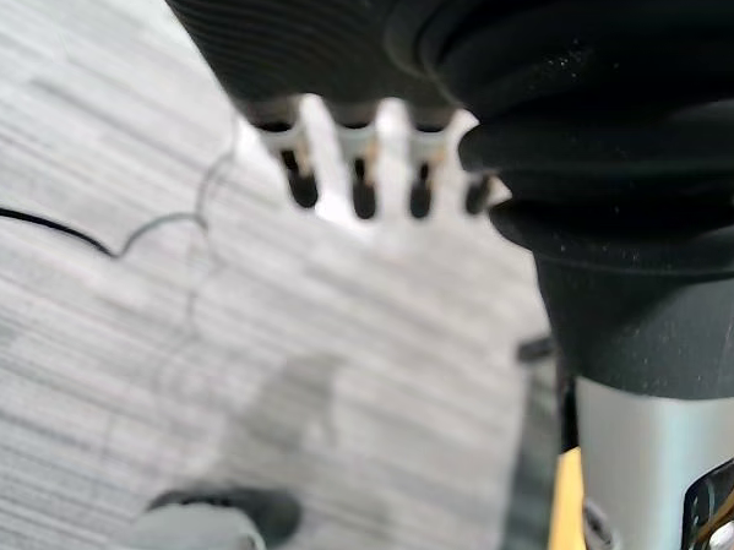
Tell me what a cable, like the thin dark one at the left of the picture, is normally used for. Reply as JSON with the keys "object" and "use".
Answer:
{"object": "cable", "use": "carrying power or signals between devices"}
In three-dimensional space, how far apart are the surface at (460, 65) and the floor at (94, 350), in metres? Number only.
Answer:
0.618
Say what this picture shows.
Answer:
It shows a close-up of black and silver robot parts, including a row of dark-tipped fingers, above a blurry grey streaked floor.
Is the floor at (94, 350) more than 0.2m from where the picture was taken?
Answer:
yes
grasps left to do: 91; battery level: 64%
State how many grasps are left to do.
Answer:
There are 91 grasps left to do.
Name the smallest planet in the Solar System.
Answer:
Mercury
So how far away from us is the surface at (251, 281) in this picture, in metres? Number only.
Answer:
0.637
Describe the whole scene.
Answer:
Black ribbed and silver robot parts fill the top and right of the view, with a row of dark-tipped fingers pointing down near the top. Behind them is a blurry grey floor with streaky lines, crossed by a thin dark cable on the left. A rounded pale and dark object sits at the bottom edge, and a bit of yellow shows at the lower right.
